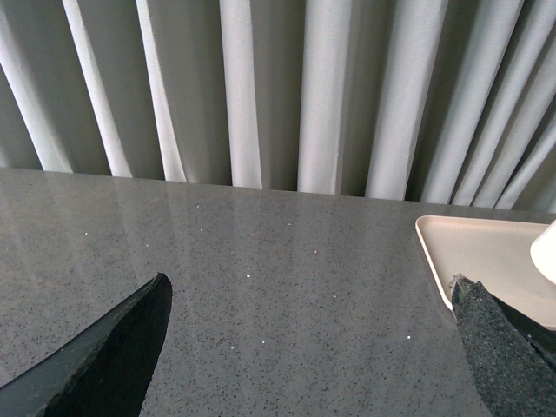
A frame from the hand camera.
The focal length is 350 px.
Tell me the distance from the viewpoint to pixel (283, 343). Round it.
About 37 centimetres.

If I'm looking through this camera, how far away is pixel (248, 68)? Round it.
About 54 centimetres.

Would you say pixel (359, 317) or pixel (241, 133) is farther from the camera?
Pixel (241, 133).

How distant is pixel (283, 343) from pixel (248, 68)? Round it.
About 41 centimetres.

